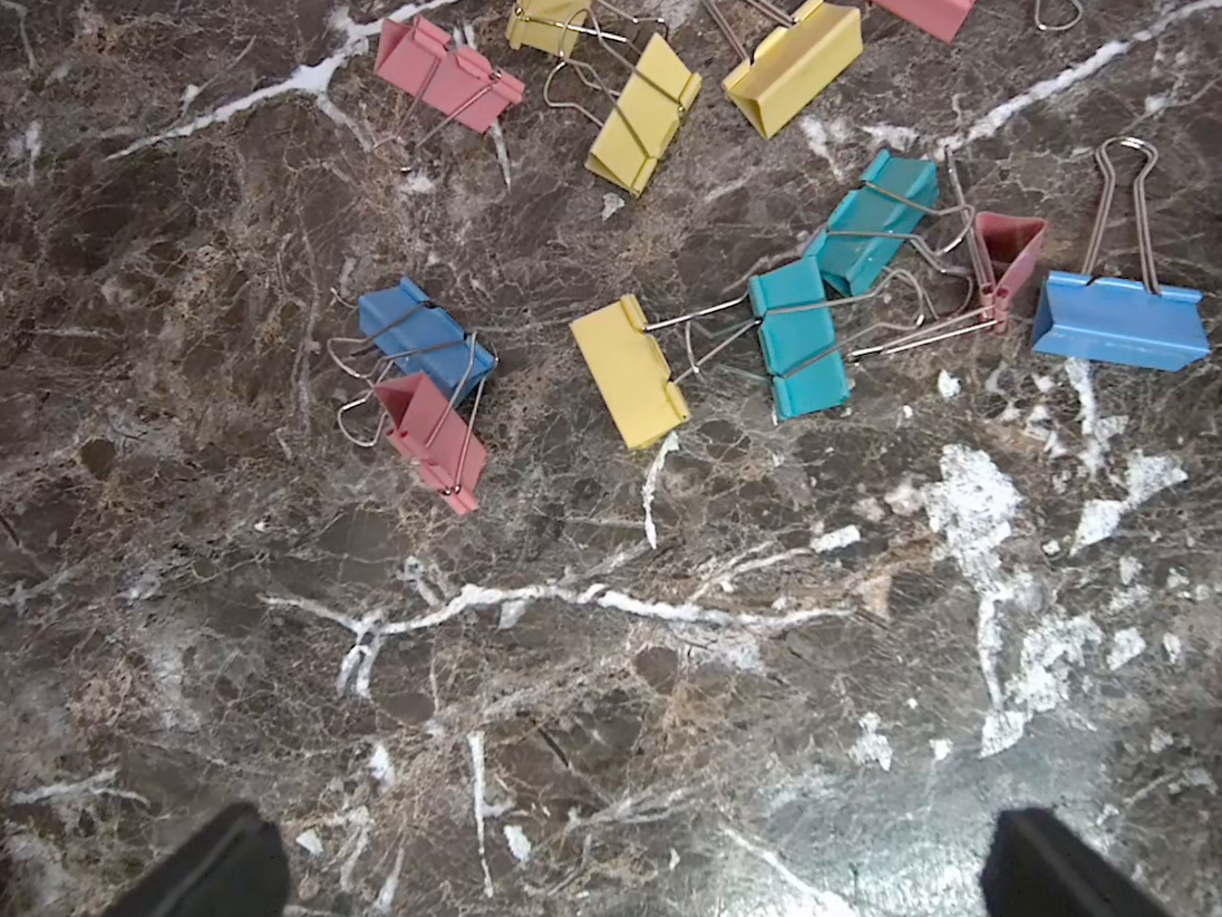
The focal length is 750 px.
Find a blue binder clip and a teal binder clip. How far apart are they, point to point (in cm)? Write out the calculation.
Blue binder clip: pixel (1128, 322), depth ~ 25.8 cm
Teal binder clip: pixel (802, 350), depth ~ 27.6 cm
Difference across the image ~ 10.9 cm
Depth difference = 27.6 - 25.8 = 1.8 cm
Total distance = sqrt(difference across the image**2 + depth difference**2) = sqrt(10.9**2 + 1.8**2) = 11.0 cm
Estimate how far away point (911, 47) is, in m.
0.30
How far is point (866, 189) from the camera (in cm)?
28.4
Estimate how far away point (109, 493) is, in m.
0.32
